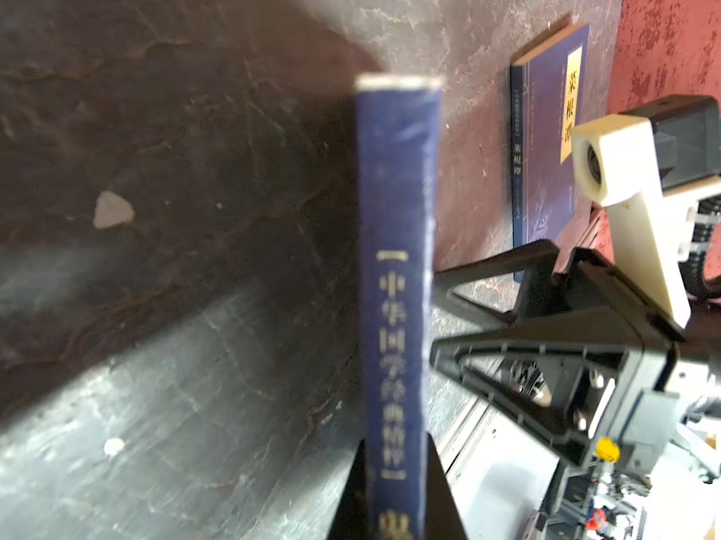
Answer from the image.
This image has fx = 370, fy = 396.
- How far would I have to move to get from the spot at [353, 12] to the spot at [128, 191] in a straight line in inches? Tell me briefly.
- Estimated: 3.9in.
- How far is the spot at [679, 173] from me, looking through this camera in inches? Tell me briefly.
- Roughly 5.3in from the viewpoint.
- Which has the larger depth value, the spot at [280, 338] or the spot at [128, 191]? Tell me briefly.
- I'd go with the spot at [280, 338].
